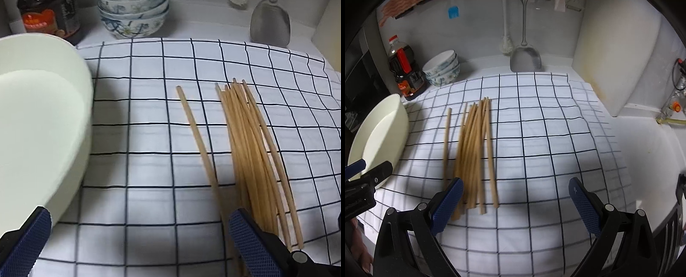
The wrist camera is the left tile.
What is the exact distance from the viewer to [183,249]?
7.59 inches

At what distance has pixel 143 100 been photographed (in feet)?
0.932

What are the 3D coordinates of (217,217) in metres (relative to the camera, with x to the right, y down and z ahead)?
(0.049, 0.079, 0.214)

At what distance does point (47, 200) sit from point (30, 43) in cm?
22.8

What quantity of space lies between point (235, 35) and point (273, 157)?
0.282m

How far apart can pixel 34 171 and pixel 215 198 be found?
7.37 inches

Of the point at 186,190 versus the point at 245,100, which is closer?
the point at 186,190

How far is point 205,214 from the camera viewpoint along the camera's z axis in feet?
0.704

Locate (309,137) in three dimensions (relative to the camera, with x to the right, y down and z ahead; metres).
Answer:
(0.208, -0.003, 0.286)

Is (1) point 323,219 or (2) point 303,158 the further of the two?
(2) point 303,158

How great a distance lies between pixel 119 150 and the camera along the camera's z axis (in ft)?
0.792

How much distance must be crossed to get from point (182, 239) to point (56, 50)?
0.254 metres

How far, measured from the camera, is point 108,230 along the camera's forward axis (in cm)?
19.3

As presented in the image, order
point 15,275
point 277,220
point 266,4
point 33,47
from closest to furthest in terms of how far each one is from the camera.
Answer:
point 15,275, point 277,220, point 33,47, point 266,4

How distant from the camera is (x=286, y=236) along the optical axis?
204 millimetres

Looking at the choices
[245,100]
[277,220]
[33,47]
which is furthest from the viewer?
[245,100]

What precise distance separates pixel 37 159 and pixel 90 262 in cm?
11.6

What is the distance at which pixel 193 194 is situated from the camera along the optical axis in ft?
0.737

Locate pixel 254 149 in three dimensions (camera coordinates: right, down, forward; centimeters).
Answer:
(10.2, 1.2, 25.9)

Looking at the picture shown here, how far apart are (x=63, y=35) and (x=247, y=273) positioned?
1.362ft

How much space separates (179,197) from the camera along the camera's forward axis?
0.222m

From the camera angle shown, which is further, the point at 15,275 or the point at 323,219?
the point at 323,219

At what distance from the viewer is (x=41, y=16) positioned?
0.866 ft
